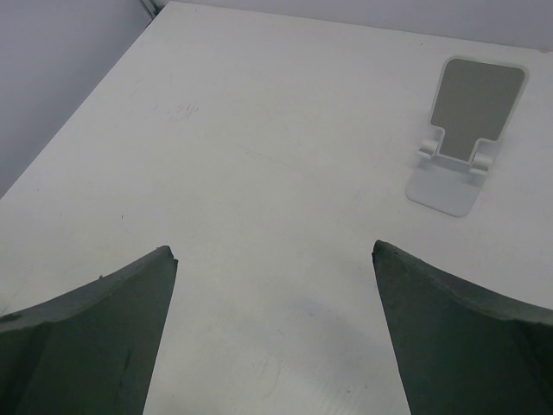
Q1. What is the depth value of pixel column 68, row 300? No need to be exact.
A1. Depth: 3 inches.

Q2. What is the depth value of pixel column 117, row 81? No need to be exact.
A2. Depth: 26 inches.

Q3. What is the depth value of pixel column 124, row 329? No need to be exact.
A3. Depth: 4 inches.

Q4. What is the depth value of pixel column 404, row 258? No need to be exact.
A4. Depth: 5 inches.

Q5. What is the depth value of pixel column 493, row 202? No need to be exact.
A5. Depth: 13 inches.

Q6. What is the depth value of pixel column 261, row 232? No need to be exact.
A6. Depth: 16 inches.

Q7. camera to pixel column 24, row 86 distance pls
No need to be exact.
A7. Maybe 26 inches.

